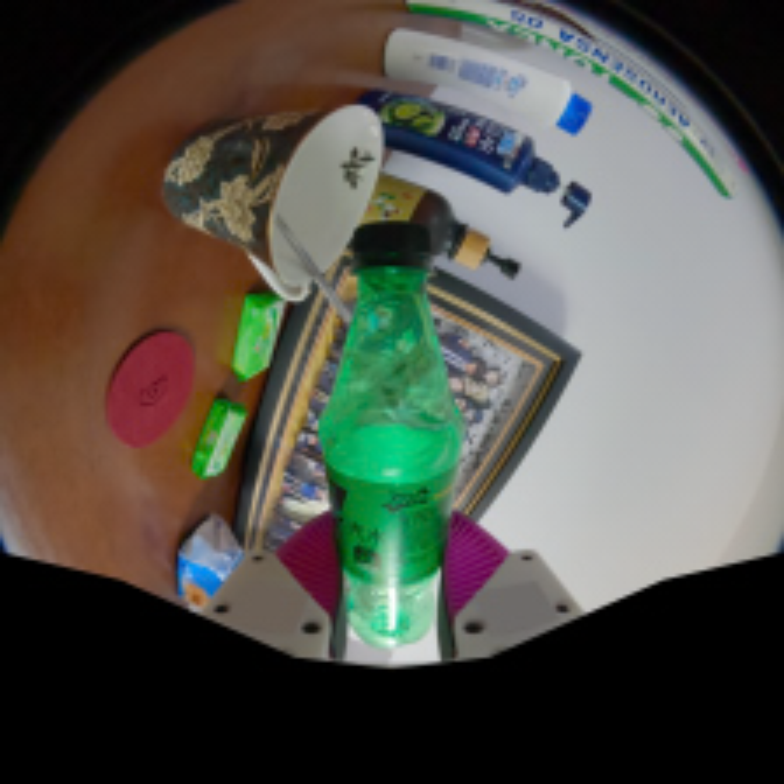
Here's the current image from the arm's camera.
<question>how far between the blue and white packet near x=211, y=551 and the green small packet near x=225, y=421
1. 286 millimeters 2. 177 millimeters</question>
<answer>2. 177 millimeters</answer>
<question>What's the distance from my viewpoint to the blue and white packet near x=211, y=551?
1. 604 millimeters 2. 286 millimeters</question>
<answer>2. 286 millimeters</answer>
